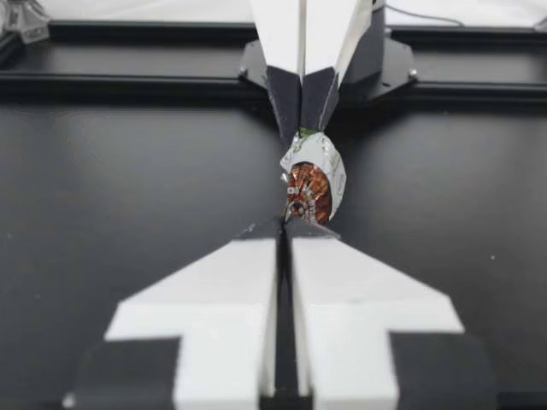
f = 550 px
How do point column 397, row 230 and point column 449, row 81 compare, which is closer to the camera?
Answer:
point column 397, row 230
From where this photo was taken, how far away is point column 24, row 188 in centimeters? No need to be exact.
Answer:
49 centimetres
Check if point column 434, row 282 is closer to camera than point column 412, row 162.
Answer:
yes
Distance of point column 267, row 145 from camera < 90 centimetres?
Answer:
yes
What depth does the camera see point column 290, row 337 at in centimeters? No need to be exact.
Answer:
35 centimetres
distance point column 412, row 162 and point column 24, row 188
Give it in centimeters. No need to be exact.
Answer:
35 centimetres
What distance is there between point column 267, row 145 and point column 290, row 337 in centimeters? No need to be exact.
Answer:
23 centimetres
